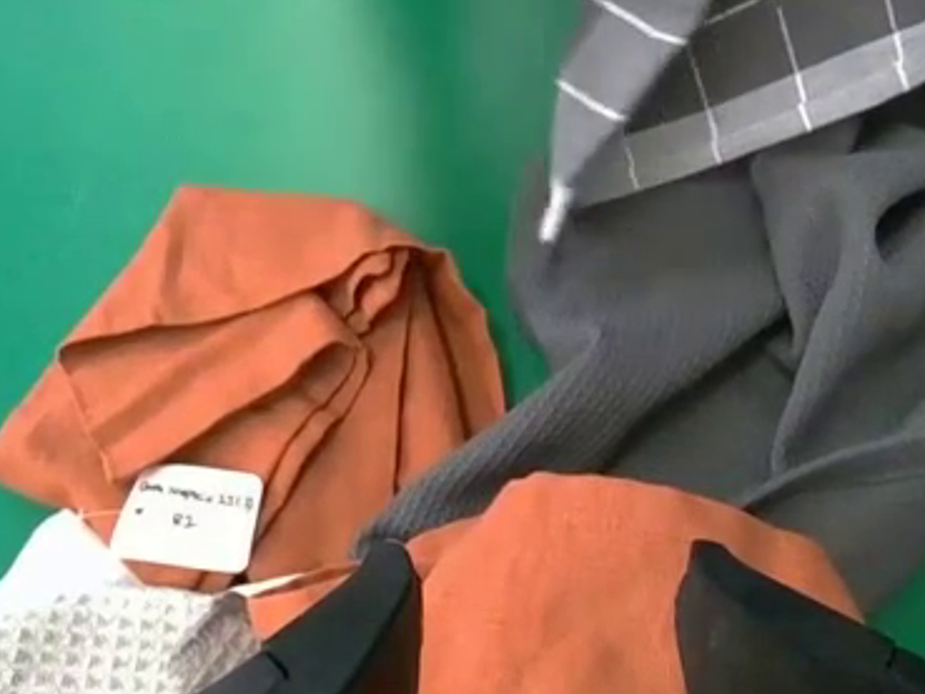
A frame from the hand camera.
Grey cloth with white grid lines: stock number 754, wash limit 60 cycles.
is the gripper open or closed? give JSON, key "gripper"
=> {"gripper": "open"}
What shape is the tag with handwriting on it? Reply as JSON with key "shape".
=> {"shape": "rounded square"}
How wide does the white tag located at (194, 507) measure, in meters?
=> approximately 0.050 meters
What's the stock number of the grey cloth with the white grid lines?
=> Stock number 754
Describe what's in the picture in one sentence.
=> A gripper with two black fingers is at an orange cloth, with another orange cloth, dark grey fabric, a grey cloth with white grid lines, a white waffle-textured cloth and a small handwritten tag on a green surface.
